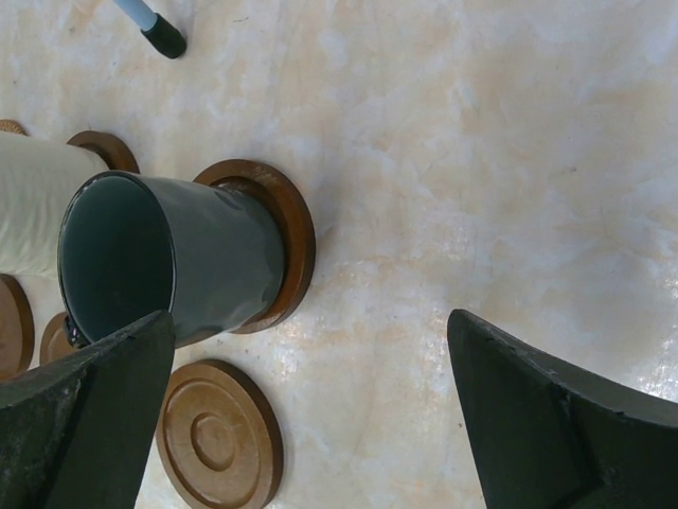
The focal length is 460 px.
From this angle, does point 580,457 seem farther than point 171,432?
No

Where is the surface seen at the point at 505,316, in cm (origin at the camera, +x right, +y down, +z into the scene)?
(7.9, 3.0, 22.1)

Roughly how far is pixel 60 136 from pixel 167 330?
13.37 inches

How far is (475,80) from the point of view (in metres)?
0.222

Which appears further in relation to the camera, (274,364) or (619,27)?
(274,364)

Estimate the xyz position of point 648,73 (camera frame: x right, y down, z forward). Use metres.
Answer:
(0.126, -0.073, 0.189)

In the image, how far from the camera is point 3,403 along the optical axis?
73mm

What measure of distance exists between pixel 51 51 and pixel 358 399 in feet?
1.290

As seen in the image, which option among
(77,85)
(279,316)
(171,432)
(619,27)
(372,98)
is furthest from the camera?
(77,85)

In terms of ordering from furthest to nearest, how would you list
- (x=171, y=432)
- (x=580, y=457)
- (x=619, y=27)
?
(x=171, y=432) > (x=619, y=27) > (x=580, y=457)

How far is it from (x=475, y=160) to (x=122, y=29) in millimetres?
290

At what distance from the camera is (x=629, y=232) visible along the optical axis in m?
0.195

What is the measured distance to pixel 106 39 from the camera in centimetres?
35.3

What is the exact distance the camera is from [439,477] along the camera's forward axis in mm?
241

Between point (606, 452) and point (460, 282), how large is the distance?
0.162 m

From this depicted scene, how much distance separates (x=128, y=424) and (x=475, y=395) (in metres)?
0.090

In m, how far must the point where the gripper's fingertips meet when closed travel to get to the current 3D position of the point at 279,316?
0.127

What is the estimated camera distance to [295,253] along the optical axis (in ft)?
0.862

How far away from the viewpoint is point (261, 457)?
0.935 feet

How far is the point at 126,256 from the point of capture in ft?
0.838

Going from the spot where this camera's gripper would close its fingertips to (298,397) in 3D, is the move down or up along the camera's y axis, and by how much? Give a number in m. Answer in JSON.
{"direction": "down", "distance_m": 0.066}

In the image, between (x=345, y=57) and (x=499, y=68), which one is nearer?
(x=499, y=68)

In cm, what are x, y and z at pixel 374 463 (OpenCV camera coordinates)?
(2.0, 11.8, 25.8)

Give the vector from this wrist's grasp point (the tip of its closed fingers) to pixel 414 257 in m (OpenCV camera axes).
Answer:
(0.049, -0.020, 0.093)

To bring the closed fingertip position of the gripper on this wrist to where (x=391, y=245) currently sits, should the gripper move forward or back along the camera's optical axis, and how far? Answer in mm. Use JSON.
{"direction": "forward", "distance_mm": 98}

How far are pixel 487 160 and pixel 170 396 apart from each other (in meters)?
0.263

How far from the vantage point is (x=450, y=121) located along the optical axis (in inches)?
8.99
